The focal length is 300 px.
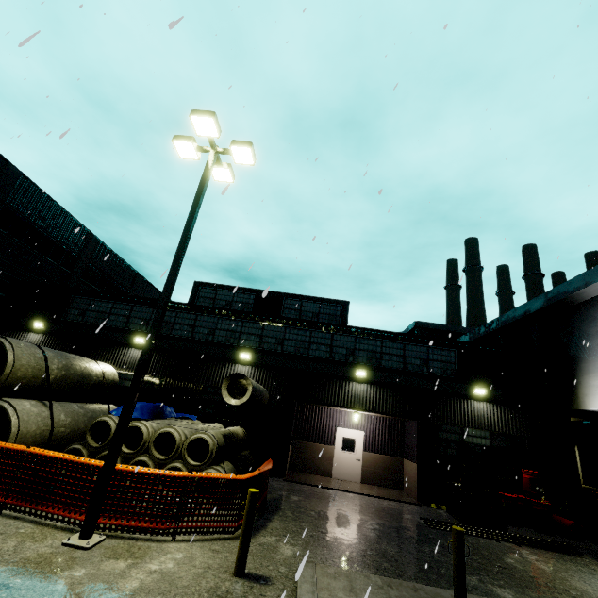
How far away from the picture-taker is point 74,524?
6043 millimetres

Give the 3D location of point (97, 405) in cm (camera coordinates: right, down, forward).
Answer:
(-846, 449, 1268)

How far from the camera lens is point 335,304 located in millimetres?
20413

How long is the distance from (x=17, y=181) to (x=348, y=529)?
27395 millimetres

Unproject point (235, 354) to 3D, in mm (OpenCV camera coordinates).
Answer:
(-3422, 3010, 16259)

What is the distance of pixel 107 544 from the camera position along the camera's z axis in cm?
576

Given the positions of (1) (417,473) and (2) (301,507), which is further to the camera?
(1) (417,473)

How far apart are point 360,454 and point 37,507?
45.4 feet

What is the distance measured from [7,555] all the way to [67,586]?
4.78ft

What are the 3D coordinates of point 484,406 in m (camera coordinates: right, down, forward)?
(9.21, 5.40, 15.01)

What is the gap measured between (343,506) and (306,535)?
12.6 ft

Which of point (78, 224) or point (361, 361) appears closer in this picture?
point (361, 361)

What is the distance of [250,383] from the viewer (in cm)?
1056

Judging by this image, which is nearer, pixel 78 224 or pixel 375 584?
pixel 375 584

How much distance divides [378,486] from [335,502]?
17.4 ft

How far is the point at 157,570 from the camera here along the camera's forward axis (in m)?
5.21

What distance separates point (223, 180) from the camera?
10.3 m

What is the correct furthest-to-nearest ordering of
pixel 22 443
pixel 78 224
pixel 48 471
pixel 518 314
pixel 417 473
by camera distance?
pixel 78 224
pixel 518 314
pixel 417 473
pixel 22 443
pixel 48 471

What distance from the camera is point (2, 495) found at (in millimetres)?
6347

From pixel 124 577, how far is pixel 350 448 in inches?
522

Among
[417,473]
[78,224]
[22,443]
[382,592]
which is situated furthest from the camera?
[78,224]

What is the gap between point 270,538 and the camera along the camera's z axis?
728 centimetres

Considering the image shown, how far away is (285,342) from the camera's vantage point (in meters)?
16.6
